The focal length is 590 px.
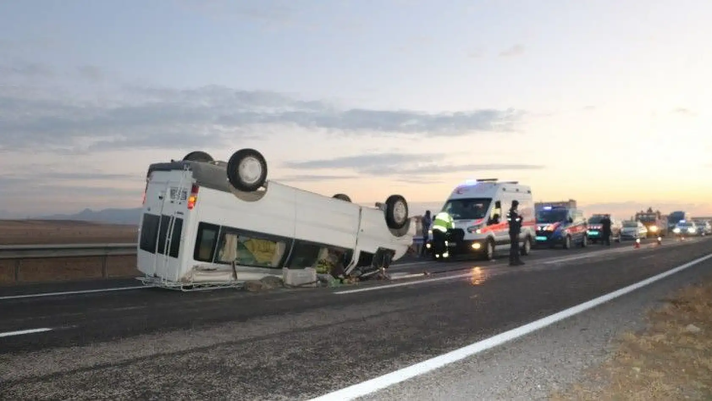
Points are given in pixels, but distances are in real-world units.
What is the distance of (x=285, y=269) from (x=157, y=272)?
2.32 metres

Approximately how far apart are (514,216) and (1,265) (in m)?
15.6

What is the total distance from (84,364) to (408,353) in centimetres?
291

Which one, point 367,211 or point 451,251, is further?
point 451,251

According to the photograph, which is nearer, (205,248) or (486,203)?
(205,248)

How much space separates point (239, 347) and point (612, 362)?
140 inches

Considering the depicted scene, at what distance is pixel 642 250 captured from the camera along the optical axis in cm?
2723

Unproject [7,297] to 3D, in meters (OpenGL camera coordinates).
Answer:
(-5.81, -1.61, -9.82)

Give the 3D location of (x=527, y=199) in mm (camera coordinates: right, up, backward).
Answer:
(6802, 59, -23328)

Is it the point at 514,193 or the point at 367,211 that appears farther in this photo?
the point at 514,193

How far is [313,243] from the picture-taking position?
459 inches

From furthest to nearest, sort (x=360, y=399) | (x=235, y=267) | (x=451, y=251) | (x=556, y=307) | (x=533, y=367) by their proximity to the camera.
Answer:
(x=451, y=251) > (x=235, y=267) > (x=556, y=307) > (x=533, y=367) > (x=360, y=399)

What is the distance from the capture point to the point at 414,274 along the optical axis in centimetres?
1478

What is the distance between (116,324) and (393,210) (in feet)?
25.0

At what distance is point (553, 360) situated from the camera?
5.57 meters

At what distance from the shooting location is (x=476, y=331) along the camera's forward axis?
6.92m

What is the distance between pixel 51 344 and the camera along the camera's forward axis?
583 centimetres

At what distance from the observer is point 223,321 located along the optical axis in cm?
729

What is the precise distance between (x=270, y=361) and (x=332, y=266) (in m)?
7.12

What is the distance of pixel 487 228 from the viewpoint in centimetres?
2041

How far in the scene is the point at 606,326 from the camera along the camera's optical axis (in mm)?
7391

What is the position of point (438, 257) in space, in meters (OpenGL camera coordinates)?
(2.89, -1.99, -20.58)

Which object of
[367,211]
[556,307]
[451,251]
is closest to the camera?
[556,307]
